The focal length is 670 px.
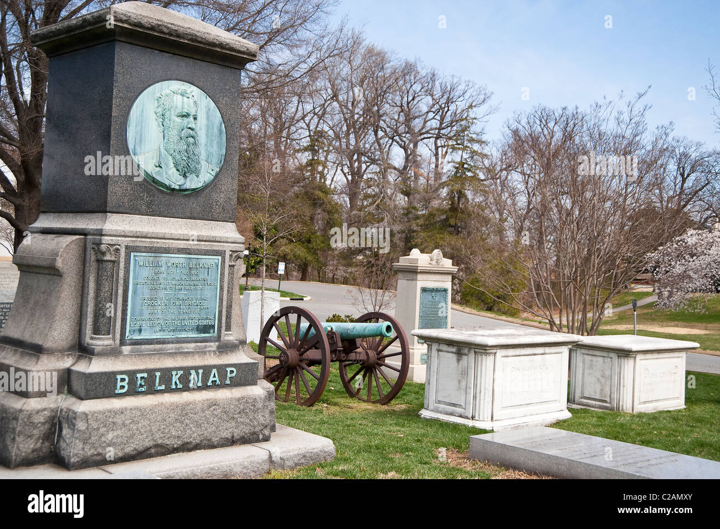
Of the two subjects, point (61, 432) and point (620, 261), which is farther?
point (620, 261)

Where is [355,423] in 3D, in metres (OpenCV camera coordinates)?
(-0.05, 1.82, 7.72)

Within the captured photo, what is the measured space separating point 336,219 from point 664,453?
121 ft

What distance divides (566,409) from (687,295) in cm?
1886

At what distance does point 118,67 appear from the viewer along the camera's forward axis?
5.09 meters

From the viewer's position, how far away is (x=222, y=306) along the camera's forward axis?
218 inches

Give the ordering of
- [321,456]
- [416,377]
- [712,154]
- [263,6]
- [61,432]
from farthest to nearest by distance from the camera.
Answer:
[712,154]
[263,6]
[416,377]
[321,456]
[61,432]

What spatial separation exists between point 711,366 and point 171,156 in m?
16.4

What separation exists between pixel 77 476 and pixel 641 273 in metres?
13.0

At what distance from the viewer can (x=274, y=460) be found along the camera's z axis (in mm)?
5219

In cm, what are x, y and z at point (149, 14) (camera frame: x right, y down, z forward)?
(-160, -191, 512)

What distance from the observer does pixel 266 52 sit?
15.8 m

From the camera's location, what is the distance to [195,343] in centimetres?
539

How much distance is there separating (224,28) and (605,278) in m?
9.78

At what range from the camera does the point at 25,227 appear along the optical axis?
13234 millimetres

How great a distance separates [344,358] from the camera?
9.44m

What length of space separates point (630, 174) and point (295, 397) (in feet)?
24.7

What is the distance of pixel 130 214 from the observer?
5.13 metres

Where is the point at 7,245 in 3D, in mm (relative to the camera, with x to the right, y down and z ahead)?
(-20222, -1112, 38594)

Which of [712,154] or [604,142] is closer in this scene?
[604,142]

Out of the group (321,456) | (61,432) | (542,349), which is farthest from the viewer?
(542,349)

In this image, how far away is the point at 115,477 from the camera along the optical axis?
4.34 metres
